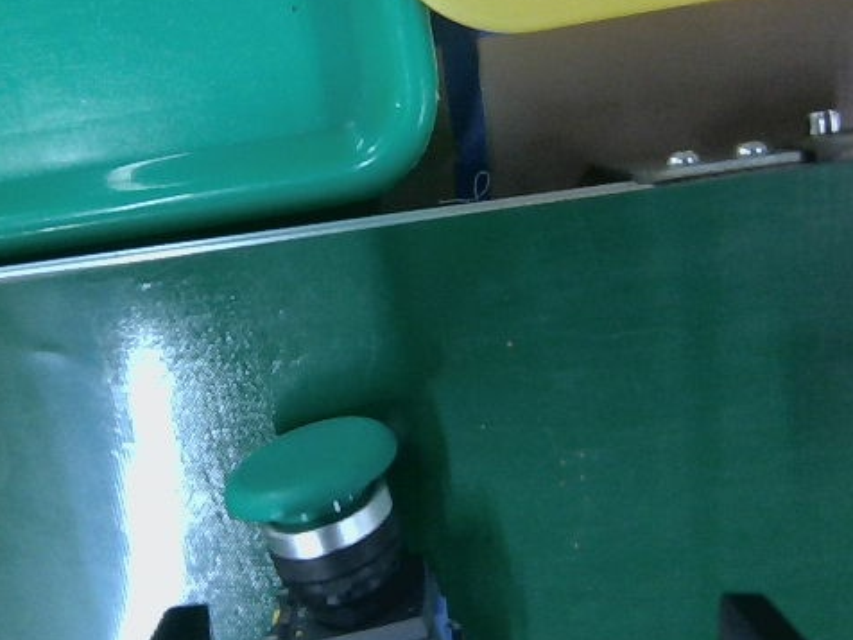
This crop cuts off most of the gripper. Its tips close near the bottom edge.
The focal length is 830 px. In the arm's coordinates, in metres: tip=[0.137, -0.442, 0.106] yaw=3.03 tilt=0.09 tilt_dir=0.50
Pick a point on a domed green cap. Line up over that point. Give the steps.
Domed green cap: at (305, 479)
Spot straight below the gripper: (459, 532)
Gap right in the picture ≈ -0.033 m
Gap up in the picture ≈ 0.022 m
Picture right, in the arm's axes = (cos(yaw), sin(yaw)) = (cos(3.03), sin(3.03)) = (-0.994, 0.111)
Picture up, in the arm's axes = (-sin(yaw), cos(yaw)) = (-0.111, -0.994)
Move = gap right × picture right + gap up × picture up = -0.033 × (-0.994, 0.111) + 0.022 × (-0.111, -0.994) = (0.030, -0.026) m
Target = tip + move = (0.137, -0.442) + (0.030, -0.026) = (0.167, -0.468) m
Length of the move = √(0.030² + (-0.026)²) = 0.040 m
Lined up to begin with (within 0.02 m)? 0.040 ≥ 0.02, so no
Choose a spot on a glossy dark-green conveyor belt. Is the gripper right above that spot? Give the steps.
Glossy dark-green conveyor belt: at (663, 398)
Spot straight below the gripper: (459, 532)
Gap right in the picture ≈ 0.047 m
Gap up in the picture ≈ 0.033 m
Picture right, in the arm's axes = (cos(yaw), sin(yaw)) = (cos(3.03), sin(3.03)) = (-0.994, 0.111)
Picture up, in the arm's axes = (-sin(yaw), cos(yaw)) = (-0.111, -0.994)
Move = gap right × picture right + gap up × picture up = 0.047 × (-0.994, 0.111) + 0.033 × (-0.111, -0.994) = (-0.050, -0.028) m
Target = tip + move = (0.137, -0.442) + (-0.050, -0.028) = (0.087, -0.470) m
Length of the move = √((-0.050)² + (-0.028)²) = 0.057 m
Lined up (within 0.02 m)? 0.057 ≥ 0.02, so no
